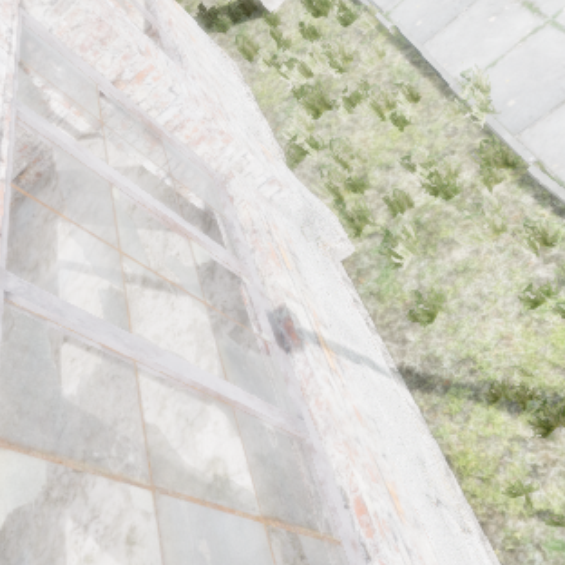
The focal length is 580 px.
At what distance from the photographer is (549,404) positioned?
4.72 metres

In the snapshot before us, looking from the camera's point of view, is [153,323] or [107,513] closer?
[107,513]

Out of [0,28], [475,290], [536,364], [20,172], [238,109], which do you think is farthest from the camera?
[20,172]

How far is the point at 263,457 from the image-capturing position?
4.46 meters

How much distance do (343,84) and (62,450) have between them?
566cm

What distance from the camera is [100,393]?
234 inches

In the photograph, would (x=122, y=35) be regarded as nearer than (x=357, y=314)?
Yes

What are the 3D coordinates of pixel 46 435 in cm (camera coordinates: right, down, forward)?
(-266, 171, 618)

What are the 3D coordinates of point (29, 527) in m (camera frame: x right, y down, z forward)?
(-2.60, 2.52, 5.67)

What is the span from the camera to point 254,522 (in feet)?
14.0

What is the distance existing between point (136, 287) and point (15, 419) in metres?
2.30

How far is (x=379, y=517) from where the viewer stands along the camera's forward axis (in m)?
3.17

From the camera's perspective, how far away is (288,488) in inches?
166

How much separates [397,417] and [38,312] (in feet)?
10.4

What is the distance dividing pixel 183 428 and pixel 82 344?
2.16 metres

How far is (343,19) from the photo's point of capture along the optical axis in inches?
319

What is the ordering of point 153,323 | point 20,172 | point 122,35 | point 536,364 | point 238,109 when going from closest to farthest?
1. point 122,35
2. point 536,364
3. point 153,323
4. point 238,109
5. point 20,172

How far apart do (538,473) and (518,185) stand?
253cm

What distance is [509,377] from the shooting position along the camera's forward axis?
4964mm

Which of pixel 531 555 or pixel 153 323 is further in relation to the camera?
pixel 153 323

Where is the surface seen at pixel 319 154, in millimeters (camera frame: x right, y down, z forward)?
(414, -1609, 7402)

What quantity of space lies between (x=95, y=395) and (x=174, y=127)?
3028mm

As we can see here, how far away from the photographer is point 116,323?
631 centimetres
